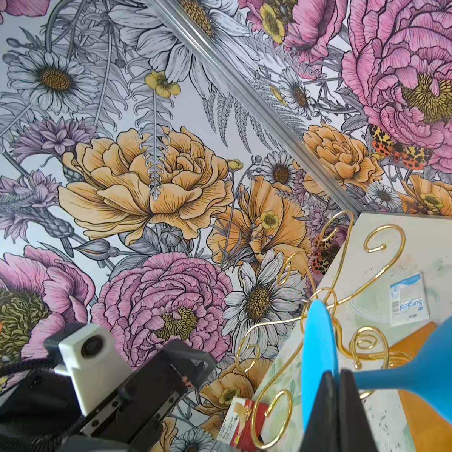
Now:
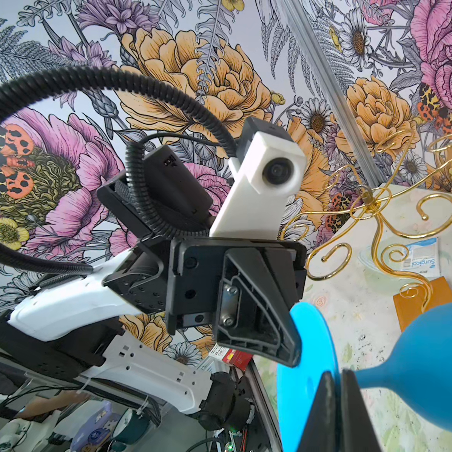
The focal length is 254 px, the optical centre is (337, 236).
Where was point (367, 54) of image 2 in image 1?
[311, 105]
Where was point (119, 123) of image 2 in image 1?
[77, 239]
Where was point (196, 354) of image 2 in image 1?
[206, 436]
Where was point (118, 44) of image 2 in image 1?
[59, 165]
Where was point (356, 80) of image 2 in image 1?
[309, 128]
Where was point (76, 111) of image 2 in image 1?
[31, 242]
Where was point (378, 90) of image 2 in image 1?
[331, 134]
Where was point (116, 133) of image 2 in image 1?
[76, 250]
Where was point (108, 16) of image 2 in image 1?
[44, 142]
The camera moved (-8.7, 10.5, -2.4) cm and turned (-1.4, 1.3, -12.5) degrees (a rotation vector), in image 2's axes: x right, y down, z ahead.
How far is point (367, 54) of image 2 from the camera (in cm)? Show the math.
Match in image 1: (311, 105)
Lens distortion: small, but non-square pixels can throw off triangulation
Depth: about 67.2 cm
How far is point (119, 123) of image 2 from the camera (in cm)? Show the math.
Match in image 1: (77, 239)
Lens distortion: small, but non-square pixels can throw off triangulation
Depth: about 58.4 cm
